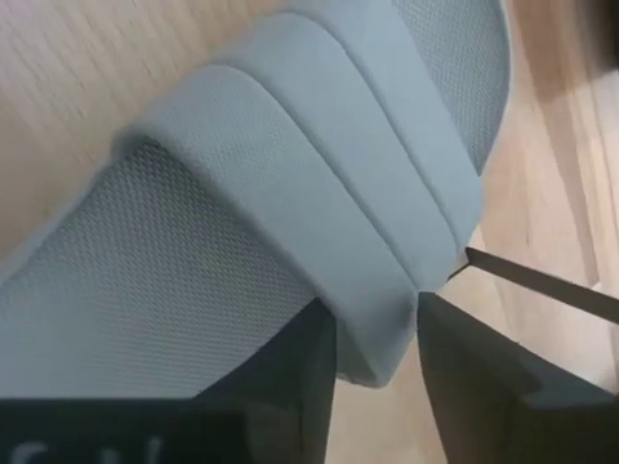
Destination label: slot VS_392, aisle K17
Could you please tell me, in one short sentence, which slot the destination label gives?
The destination label gives slot VS_392.

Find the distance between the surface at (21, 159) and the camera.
Roughly 14.7 cm.

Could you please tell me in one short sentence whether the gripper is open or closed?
The gripper is partly open, with a gap between its two fingers.

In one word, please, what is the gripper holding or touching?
Sandal

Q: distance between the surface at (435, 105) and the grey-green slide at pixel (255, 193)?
Roughly 6.1 cm.

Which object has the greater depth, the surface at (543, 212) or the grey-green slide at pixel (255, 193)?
The surface at (543, 212).

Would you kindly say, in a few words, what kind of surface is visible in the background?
A light wooden surface

